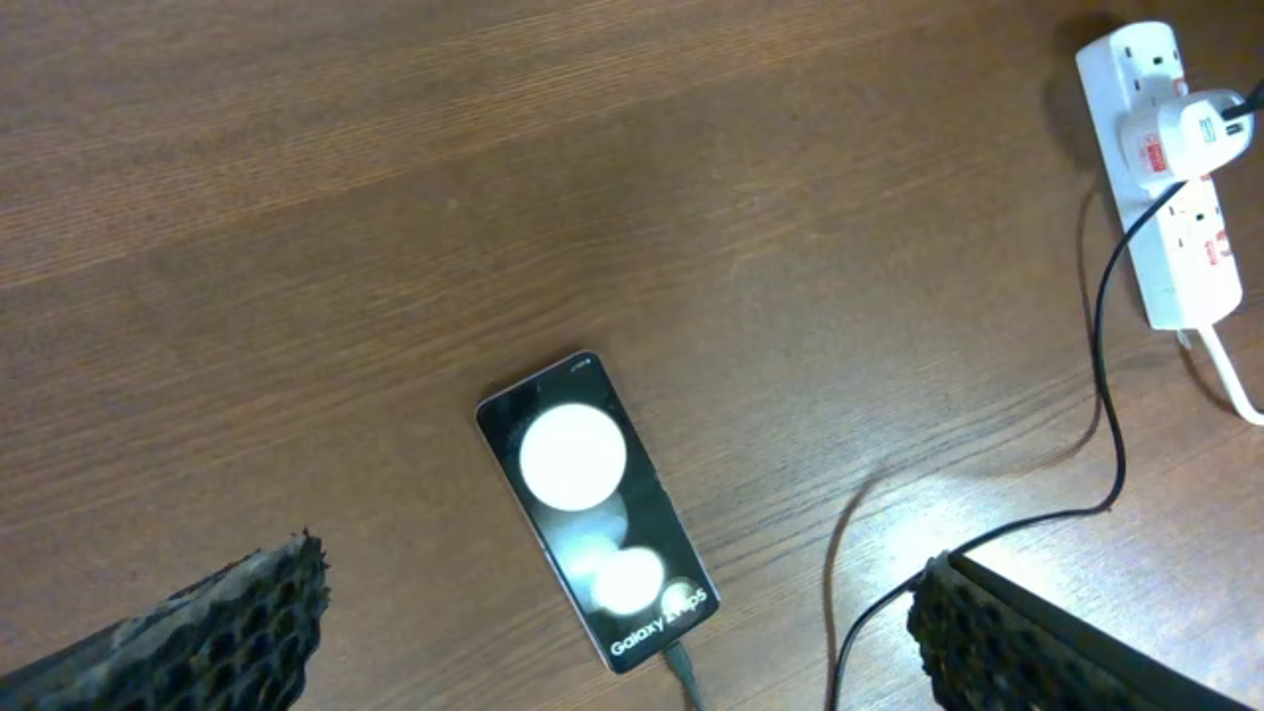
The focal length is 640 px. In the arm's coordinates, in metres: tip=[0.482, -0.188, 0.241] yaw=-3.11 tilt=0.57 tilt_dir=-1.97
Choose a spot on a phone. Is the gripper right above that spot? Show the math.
Phone: at (555, 423)
Spot straight below the gripper: (509, 449)
Gap right in the image ≈ 0.023 m
Gap up in the image ≈ 0.012 m
Image right, in the arm's axes = (cos(yaw), sin(yaw)) = (cos(-3.11), sin(-3.11)) = (-1.000, -0.032)
Image up, in the arm's axes = (-sin(yaw), cos(yaw)) = (0.032, -1.000)
Move = gap right × image right + gap up × image up = 0.023 × (-1.000, -0.032) + 0.012 × (0.032, -1.000) = (-0.023, -0.013) m
Target = tip + move = (0.482, -0.188) + (-0.023, -0.013) = (0.459, -0.201) m
Distance to move = √((-0.023)² + (-0.013)²) = 0.026 m
Lined up (within 0.02 m)? 0.026 ≥ 0.02, so no
